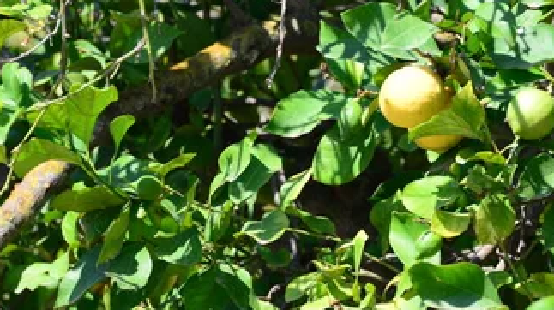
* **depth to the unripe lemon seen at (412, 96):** 1.91 metres
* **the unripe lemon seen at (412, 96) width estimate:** 0.06 metres
